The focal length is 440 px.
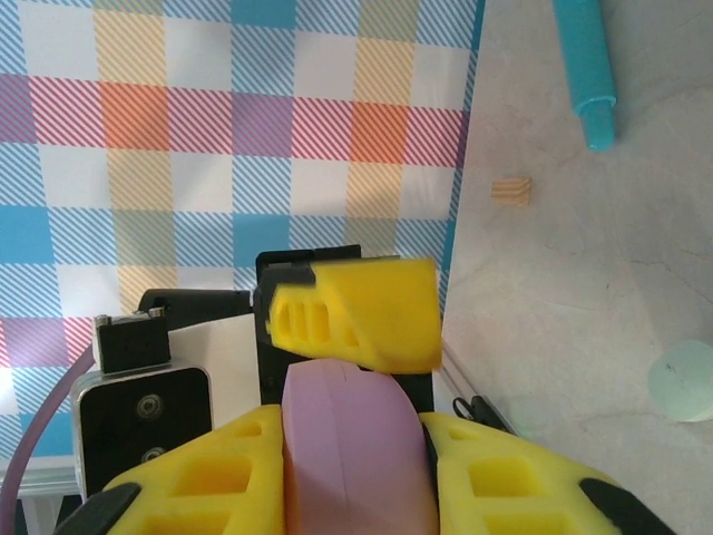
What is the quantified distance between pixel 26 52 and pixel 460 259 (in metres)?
0.65

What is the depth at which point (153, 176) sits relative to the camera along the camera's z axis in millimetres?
637

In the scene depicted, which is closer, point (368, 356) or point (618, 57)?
point (368, 356)

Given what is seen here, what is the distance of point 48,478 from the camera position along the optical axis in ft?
2.47

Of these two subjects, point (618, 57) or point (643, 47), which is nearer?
point (643, 47)

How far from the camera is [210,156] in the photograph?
0.64m

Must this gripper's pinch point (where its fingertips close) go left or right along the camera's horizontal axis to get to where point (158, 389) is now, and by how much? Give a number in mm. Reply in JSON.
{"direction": "left", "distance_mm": 67}

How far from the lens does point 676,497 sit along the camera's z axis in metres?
0.30

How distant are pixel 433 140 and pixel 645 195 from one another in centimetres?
40.2

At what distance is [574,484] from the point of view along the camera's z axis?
0.200 ft

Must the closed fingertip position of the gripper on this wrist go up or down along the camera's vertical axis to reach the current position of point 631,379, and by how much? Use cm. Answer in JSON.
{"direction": "down", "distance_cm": 5.1}

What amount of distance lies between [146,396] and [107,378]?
0.045 ft

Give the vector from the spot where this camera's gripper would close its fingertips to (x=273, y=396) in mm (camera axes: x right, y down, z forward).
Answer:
(-31, 13, 73)

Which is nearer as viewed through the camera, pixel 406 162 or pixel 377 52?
pixel 377 52

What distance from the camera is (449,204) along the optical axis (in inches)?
28.53

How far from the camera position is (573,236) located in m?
0.40

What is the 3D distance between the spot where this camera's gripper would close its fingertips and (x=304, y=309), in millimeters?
41

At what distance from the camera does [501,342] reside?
530 mm

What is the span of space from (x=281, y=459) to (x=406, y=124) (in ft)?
2.17

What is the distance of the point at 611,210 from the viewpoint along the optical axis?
36.0 centimetres

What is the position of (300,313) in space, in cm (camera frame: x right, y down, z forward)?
(-1.5, 1.3, 12.5)

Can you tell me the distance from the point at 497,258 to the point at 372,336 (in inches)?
18.78

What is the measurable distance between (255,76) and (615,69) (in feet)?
1.49

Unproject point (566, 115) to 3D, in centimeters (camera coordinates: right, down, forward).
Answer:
(20.6, -14.7, 41.5)

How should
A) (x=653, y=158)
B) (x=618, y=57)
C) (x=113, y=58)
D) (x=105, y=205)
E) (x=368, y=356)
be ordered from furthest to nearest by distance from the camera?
(x=105, y=205) > (x=113, y=58) > (x=618, y=57) > (x=653, y=158) > (x=368, y=356)

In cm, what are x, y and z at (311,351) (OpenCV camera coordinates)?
(-1.1, 2.3, 12.0)

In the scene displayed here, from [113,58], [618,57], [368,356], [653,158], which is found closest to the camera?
[368,356]
